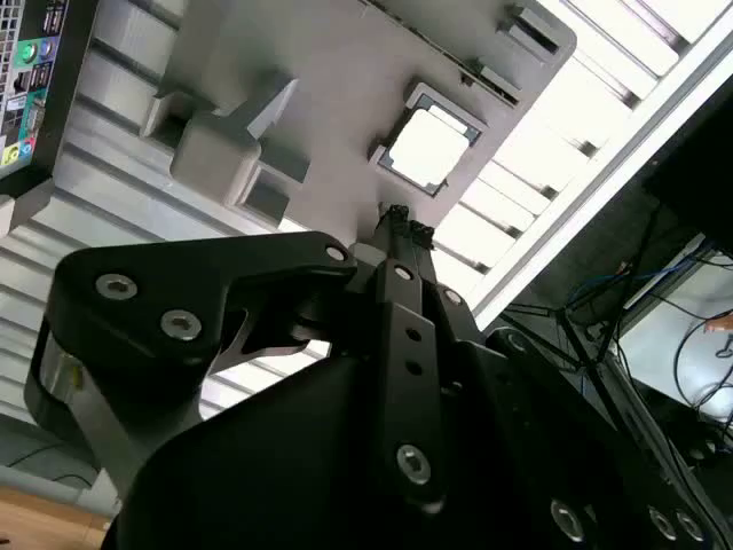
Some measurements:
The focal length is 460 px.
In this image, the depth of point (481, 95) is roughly two hundred ninety-six millimetres.
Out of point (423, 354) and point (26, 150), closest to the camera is point (423, 354).
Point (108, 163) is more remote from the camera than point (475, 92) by sixty millimetres.
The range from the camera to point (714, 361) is one thousand three hundred sixty-seven millimetres.
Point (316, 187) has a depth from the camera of three hundred thirty-six millimetres.
